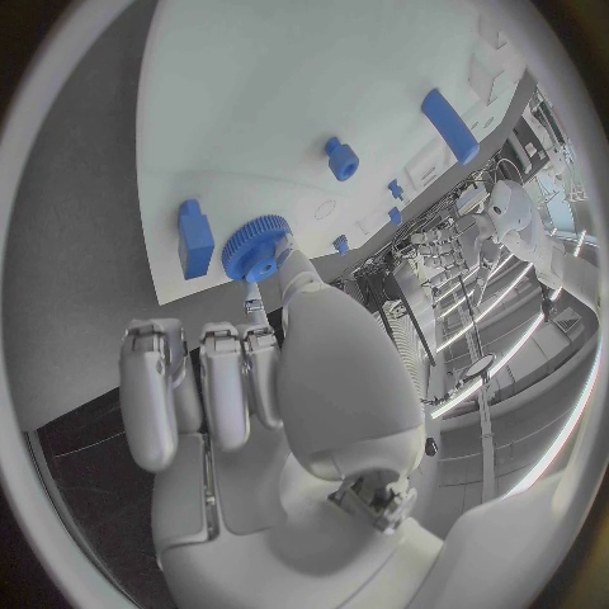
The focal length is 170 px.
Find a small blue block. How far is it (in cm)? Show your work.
Position in the image: (193, 236)
Edge pixels: (193, 199), (198, 276)
Span in pixels = √((198 − 193)² + (276 − 199)²) = 77 px
True span ≈ 3.1 cm
Depth = focal length × true span / span in pixels = 170 × 3.1 / 77 = 6.8 cm
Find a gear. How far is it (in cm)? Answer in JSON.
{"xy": [254, 249], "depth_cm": 12.0}
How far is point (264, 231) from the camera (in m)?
0.11
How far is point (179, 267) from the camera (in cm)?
10.2
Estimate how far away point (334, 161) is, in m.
0.07
